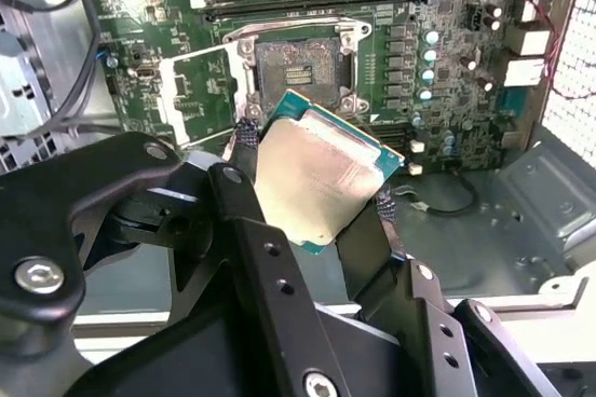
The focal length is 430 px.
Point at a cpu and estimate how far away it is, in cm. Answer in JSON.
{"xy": [319, 178], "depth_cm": 14.3}
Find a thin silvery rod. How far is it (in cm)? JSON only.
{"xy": [293, 23], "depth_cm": 29.0}
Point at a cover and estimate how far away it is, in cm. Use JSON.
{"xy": [172, 95], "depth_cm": 27.7}
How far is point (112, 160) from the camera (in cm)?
9.2
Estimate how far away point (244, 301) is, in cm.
7.6
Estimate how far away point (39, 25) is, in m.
0.310
